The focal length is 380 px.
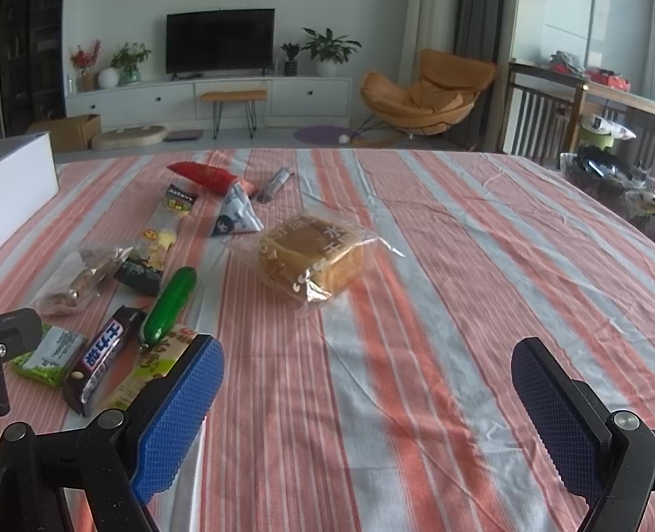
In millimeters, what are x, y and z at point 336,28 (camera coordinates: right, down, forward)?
(32, -1805, 2518)

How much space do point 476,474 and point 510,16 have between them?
2.66 meters

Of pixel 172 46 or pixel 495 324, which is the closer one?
pixel 495 324

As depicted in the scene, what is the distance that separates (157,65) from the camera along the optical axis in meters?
2.50

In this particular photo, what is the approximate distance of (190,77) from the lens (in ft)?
8.45

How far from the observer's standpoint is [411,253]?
38.2 cm

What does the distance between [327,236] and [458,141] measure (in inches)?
101.13

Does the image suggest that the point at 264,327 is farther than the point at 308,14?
No

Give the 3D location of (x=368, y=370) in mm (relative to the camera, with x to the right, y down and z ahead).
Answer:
(27, 71, 252)

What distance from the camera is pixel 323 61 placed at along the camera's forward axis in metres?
2.60

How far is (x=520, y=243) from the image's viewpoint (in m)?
0.40

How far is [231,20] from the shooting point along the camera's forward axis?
93.73 inches

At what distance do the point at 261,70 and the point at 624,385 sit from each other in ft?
9.94

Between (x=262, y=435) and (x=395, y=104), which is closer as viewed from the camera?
(x=262, y=435)

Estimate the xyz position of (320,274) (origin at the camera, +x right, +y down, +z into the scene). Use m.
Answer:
(-0.005, 0.006, 0.285)

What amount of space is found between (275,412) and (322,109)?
2.79 meters

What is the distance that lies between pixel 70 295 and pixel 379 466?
0.872 ft

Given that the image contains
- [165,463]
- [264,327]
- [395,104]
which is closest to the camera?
[165,463]

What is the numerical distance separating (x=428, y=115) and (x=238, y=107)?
1469 millimetres

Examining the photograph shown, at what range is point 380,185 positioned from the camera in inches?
20.89

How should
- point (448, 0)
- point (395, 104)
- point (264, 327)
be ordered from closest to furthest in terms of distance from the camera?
point (264, 327) → point (395, 104) → point (448, 0)

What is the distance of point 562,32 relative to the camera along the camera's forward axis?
1.94 meters

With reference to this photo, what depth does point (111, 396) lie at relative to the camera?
0.21m
